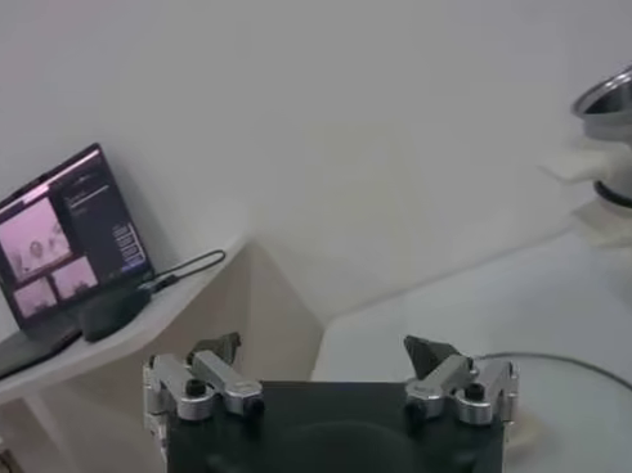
what is distance of the laptop at <54, 243> to the camera
(Unit: millimeters) -> 766 millimeters
Which object, pixel <469, 130> or pixel <574, 148>, has more distance to the camera? -> Pixel <469, 130>
Depth of pixel <215, 294> from the viewer? (Unit: millimeters) -> 772 millimeters
What's the depth of pixel <184, 95> in this frame? (Unit: millimeters) -> 677 millimeters
How far into the scene is pixel <411, 270>, counting from the camera? (Unit: millimeters) -> 701 millimeters
Could you estimate how far pixel <173, 318> is from the camera? (Unit: millimeters) -> 481 millimeters
